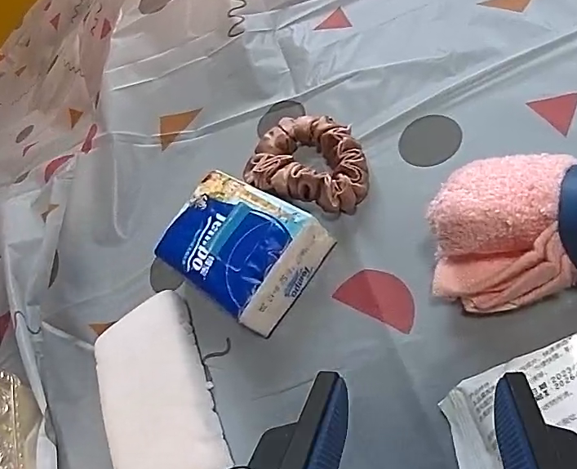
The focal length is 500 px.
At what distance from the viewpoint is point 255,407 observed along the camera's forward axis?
205 mm

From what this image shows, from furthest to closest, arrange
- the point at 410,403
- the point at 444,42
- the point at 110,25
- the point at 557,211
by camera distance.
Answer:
the point at 110,25 → the point at 444,42 → the point at 410,403 → the point at 557,211

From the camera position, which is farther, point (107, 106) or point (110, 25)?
point (110, 25)

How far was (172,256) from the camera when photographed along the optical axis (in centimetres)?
23.9

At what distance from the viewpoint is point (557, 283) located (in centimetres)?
15.0

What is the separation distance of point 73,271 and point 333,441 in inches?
9.78

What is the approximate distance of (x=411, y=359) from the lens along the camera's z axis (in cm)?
18.1

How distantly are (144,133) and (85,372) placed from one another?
0.155 metres

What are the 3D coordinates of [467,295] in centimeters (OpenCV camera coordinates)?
(6.3, 2.2, 17.1)

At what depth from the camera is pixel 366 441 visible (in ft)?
0.569

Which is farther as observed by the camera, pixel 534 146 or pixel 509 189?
pixel 534 146

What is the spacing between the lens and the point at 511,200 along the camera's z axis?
0.148m

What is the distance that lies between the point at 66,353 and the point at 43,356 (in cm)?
2.1

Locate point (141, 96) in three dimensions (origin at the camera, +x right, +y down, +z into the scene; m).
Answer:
(-0.106, -0.094, 0.332)

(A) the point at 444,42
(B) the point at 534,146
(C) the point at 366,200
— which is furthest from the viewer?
(A) the point at 444,42

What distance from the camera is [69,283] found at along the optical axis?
0.975 ft

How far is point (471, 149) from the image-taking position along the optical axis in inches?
8.51

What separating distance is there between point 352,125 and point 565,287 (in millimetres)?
144

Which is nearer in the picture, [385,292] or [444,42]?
[385,292]

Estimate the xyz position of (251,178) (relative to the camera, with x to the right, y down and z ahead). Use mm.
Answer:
(-19, -27, 248)

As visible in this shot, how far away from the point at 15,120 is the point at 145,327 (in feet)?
1.817

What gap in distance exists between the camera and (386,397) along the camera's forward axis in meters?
0.178

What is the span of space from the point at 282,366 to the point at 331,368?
0.077 ft
